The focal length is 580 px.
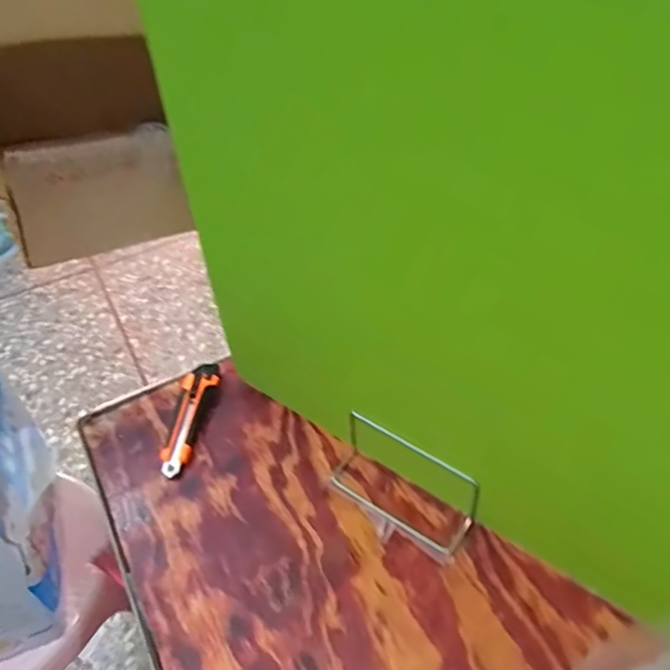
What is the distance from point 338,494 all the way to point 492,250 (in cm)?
51.5

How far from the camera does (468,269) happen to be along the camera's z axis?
955 mm

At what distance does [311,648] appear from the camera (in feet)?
1.69

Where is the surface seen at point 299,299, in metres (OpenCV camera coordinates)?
(-0.056, -0.056, 0.911)

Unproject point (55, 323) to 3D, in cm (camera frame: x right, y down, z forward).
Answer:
(-85.4, -3.5, 177.3)

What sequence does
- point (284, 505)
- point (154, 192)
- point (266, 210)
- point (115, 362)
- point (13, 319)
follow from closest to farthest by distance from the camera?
point (284, 505), point (266, 210), point (154, 192), point (115, 362), point (13, 319)

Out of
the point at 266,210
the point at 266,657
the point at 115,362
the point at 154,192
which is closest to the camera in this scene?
the point at 266,657

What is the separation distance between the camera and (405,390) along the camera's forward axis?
1.01 metres

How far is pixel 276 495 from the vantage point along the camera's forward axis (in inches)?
24.68

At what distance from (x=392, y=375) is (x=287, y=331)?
0.20m

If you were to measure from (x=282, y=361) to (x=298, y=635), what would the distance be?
0.48 m

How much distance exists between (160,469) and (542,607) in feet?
1.37

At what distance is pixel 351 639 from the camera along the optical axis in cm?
51.7

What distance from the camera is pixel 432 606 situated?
1.748 feet

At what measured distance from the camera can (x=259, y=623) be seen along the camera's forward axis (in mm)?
535

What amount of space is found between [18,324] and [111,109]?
106.8 cm

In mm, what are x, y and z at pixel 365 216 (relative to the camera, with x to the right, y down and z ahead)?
(47, -181, 892)

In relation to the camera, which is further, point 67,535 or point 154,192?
point 154,192

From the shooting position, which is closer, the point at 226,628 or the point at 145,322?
the point at 226,628

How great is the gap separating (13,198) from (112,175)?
5.47 inches

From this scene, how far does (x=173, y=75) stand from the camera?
589 millimetres

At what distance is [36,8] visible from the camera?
1.11m
